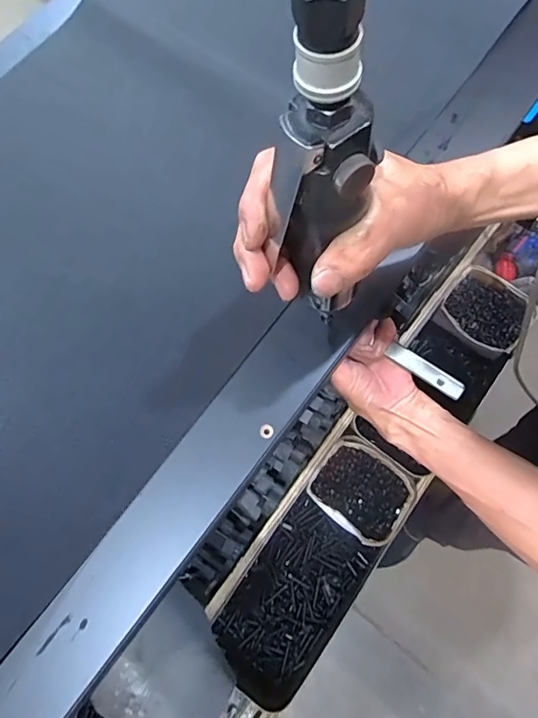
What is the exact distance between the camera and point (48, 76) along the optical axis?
475 millimetres

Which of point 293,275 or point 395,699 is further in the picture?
point 395,699

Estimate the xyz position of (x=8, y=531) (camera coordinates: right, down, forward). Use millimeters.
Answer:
(-213, 140, 416)

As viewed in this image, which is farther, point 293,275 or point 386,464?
point 386,464

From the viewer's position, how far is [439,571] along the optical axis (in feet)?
4.02

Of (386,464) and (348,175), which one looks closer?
(348,175)

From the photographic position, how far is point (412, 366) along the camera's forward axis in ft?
1.59

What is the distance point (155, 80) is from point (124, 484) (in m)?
0.41

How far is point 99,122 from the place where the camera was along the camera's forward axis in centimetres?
49.7

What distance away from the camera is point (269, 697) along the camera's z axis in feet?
1.93

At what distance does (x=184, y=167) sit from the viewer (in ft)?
1.73

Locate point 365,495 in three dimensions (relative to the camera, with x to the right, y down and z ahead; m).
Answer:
(0.129, 0.181, 0.649)

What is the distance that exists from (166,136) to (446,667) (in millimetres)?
1237

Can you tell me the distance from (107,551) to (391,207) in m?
0.34

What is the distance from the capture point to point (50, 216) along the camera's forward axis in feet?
1.58

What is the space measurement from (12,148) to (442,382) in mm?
482

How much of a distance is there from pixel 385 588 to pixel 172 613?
920 mm

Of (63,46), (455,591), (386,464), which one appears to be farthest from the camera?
(455,591)

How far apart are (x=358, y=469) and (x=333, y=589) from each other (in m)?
0.15

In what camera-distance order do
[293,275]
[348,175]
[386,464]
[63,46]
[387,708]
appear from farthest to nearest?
[387,708]
[386,464]
[63,46]
[293,275]
[348,175]

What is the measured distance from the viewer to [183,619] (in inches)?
16.47

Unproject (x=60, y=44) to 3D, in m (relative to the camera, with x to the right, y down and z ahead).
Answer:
(-0.206, -0.313, 0.470)

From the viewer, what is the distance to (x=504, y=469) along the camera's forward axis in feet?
1.45
